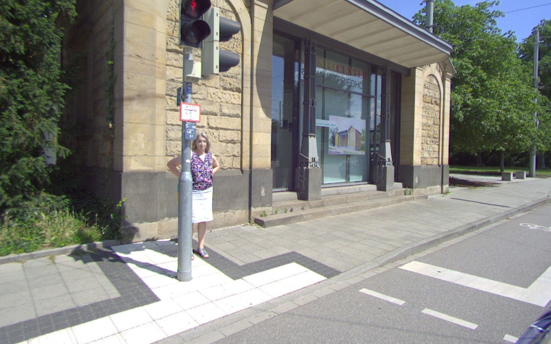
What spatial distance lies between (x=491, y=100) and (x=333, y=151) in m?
9.16

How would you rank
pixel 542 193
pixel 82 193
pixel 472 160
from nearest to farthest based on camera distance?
pixel 82 193 → pixel 542 193 → pixel 472 160

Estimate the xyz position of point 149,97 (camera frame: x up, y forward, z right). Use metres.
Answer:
(1.10, 5.06, -1.92)

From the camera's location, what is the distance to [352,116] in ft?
32.3

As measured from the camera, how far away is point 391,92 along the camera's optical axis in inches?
401

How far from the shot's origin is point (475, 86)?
50.6 ft

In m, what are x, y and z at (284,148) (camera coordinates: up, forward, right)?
(0.61, 8.90, 0.24)

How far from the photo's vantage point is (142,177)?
16.5ft

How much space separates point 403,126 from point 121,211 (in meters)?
9.28

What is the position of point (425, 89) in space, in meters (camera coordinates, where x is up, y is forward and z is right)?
(2.72, 11.47, 5.15)

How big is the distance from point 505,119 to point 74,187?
54.7 feet

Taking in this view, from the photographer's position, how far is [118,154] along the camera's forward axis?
198 inches

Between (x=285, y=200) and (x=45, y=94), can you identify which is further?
(x=285, y=200)

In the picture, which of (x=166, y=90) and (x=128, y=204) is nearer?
(x=128, y=204)

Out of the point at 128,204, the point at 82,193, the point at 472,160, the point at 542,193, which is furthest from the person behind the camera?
the point at 472,160

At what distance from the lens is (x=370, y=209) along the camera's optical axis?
841 cm

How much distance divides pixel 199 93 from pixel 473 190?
12263 millimetres

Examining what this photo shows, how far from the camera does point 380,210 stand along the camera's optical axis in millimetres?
8416

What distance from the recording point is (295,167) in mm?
8160

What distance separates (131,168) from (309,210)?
3.73 metres

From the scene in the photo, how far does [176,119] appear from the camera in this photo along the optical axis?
5474 mm

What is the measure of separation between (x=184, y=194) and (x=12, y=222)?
9.85ft

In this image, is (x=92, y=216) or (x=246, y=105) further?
(x=246, y=105)
